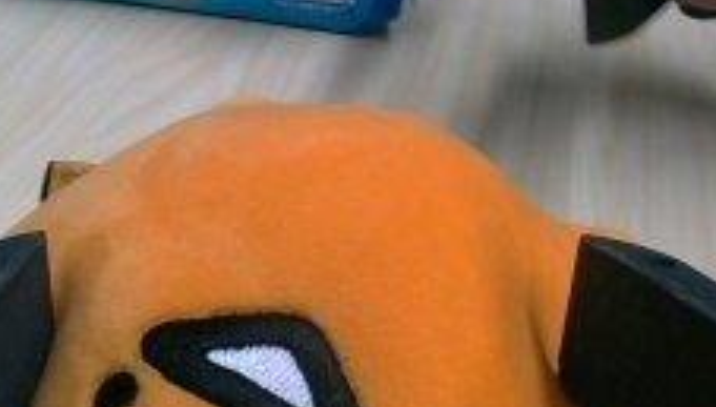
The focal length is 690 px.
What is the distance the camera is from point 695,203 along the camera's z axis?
297mm

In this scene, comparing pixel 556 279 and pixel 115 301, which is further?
pixel 556 279

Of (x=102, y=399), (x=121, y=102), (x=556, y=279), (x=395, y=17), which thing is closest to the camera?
(x=102, y=399)

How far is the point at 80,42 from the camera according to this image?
0.963 feet

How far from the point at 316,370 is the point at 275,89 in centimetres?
22.3

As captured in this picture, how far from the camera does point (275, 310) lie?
9.0cm

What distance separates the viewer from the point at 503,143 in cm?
30.0

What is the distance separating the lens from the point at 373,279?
94 mm

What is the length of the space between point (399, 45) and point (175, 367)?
0.279 m

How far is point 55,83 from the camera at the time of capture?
0.269 meters

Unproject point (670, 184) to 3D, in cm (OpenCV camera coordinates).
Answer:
(12.5, -0.7, 30.3)

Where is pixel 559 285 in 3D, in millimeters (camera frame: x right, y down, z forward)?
(34, 14, 124)

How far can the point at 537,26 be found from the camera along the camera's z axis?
1.260ft

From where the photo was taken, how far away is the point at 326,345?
0.291ft

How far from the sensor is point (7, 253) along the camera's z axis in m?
0.082

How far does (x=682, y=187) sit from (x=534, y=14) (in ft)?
0.452

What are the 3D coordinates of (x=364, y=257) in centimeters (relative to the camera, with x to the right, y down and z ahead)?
(0.0, 0.7, 9.5)

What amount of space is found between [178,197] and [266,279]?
20 mm

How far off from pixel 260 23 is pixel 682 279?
0.277 meters

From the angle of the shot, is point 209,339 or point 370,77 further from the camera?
point 370,77

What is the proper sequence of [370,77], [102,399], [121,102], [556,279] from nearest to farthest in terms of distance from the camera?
1. [102,399]
2. [556,279]
3. [121,102]
4. [370,77]

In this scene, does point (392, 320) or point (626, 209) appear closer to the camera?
point (392, 320)

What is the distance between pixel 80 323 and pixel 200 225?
0.071ft
